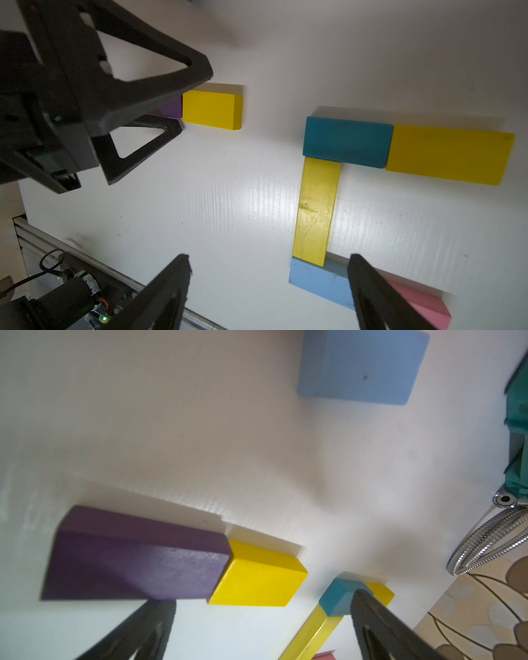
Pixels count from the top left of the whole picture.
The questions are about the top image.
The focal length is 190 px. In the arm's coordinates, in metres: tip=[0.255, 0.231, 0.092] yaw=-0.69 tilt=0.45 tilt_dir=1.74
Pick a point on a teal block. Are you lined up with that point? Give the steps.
Teal block: at (345, 141)
Going straight down, the gripper lands at: (296, 209)
Error right in the image ≈ 0.035 m
Error up in the image ≈ 0.058 m
Image right, in the arm's axes = (cos(yaw), sin(yaw)) = (cos(-0.69), sin(-0.69)) = (0.771, -0.637)
Image up, in the arm's axes = (-sin(yaw), cos(yaw)) = (0.637, 0.771)
Move = error right * image right + error up * image up = 0.035 * (0.771, -0.637) + 0.058 * (0.637, 0.771) = (0.064, 0.022) m
Target = tip + move = (0.255, 0.231) + (0.064, 0.022) = (0.319, 0.253) m
Distance to move = sqrt(0.064^2 + 0.022^2) = 0.068 m
Lined up (within 0.02 m)? 0.068 >= 0.02, so no
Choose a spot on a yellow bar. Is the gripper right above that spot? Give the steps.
Yellow bar: at (315, 211)
Going straight down, the gripper lands at: (296, 209)
Error right in the image ≈ 0.016 m
Error up in the image ≈ 0.001 m
Image right, in the arm's axes = (cos(yaw), sin(yaw)) = (cos(-0.69), sin(-0.69)) = (0.771, -0.637)
Image up, in the arm's axes = (-sin(yaw), cos(yaw)) = (0.637, 0.771)
Move = error right * image right + error up * image up = 0.016 * (0.771, -0.637) + 0.001 * (0.637, 0.771) = (0.013, -0.009) m
Target = tip + move = (0.255, 0.231) + (0.013, -0.009) = (0.268, 0.222) m
Distance to move = sqrt(0.013^2 + (-0.009)^2) = 0.016 m
Lined up (within 0.02 m)? 0.016 < 0.02, so yes
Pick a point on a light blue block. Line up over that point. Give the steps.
Light blue block: at (317, 279)
Going straight down, the gripper lands at: (296, 209)
Error right in the image ≈ 0.021 m
Error up in the image ≈ -0.057 m
Image right, in the arm's axes = (cos(yaw), sin(yaw)) = (cos(-0.69), sin(-0.69)) = (0.771, -0.637)
Image up, in the arm's axes = (-sin(yaw), cos(yaw)) = (0.637, 0.771)
Move = error right * image right + error up * image up = 0.021 * (0.771, -0.637) + (-0.057) * (0.637, 0.771) = (-0.020, -0.057) m
Target = tip + move = (0.255, 0.231) + (-0.020, -0.057) = (0.235, 0.174) m
Distance to move = sqrt((-0.020)^2 + (-0.057)^2) = 0.060 m
Lined up before the move (within 0.02 m)? 0.060 >= 0.02, so no
